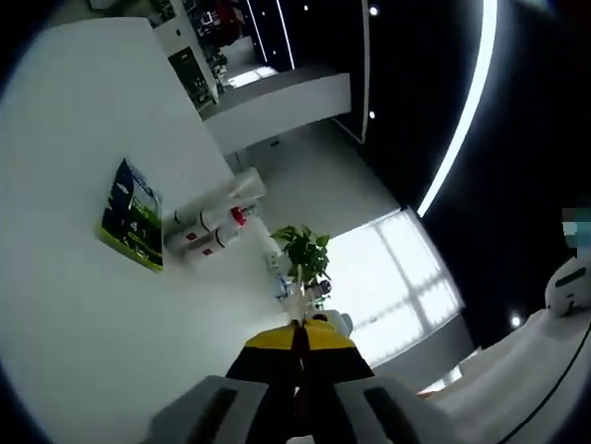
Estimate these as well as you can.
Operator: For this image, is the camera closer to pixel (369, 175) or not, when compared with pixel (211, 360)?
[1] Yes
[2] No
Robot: 2
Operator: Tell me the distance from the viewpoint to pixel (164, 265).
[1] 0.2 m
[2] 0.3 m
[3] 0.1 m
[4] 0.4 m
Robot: 2
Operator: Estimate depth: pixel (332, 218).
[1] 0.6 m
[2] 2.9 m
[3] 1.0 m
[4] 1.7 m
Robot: 2
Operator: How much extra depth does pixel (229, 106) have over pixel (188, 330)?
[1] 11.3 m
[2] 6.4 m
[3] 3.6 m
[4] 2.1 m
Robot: 4
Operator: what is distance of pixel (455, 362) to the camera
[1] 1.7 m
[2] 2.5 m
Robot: 1
